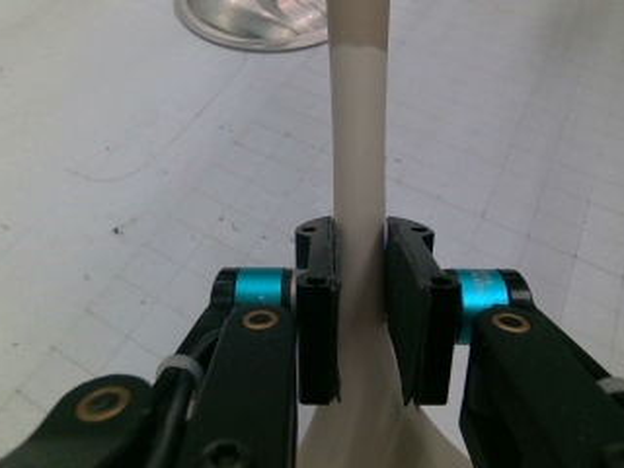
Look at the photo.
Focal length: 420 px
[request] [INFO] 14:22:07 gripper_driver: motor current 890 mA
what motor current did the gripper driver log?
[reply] 890 mA
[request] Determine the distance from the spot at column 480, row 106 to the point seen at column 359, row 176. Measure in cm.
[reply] About 20.9cm, straight-line.
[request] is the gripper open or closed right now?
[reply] Closed on an object
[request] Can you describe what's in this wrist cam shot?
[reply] A black two-finger gripper with blue metallic parts holds a long off-white object that widens toward the bottom, over a pale surface with grid lines and a shiny metal item at the top edge.
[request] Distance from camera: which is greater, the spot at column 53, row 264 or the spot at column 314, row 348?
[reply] The spot at column 53, row 264 is the more distant one.
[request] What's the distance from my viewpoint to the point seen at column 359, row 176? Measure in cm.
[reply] Approximately 9.2cm.
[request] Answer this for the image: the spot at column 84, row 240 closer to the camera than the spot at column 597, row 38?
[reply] Yep.
